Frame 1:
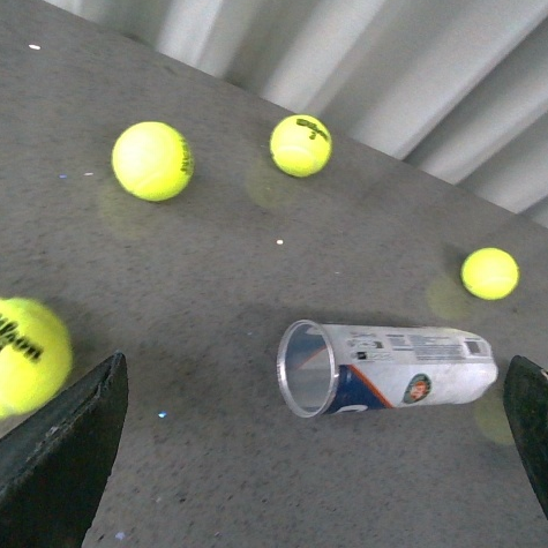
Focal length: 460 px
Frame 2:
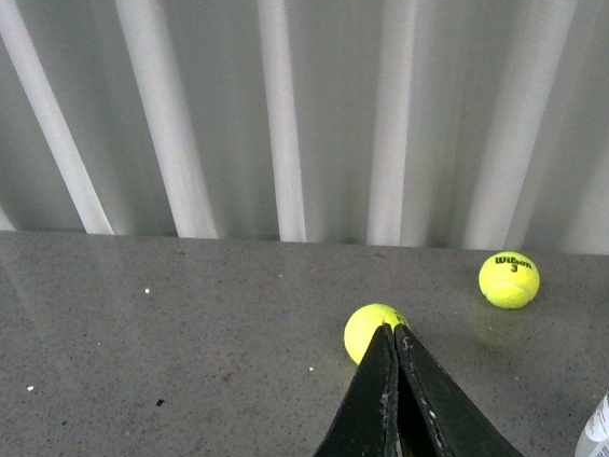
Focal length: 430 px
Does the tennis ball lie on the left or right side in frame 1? left
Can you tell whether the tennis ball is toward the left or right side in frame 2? right
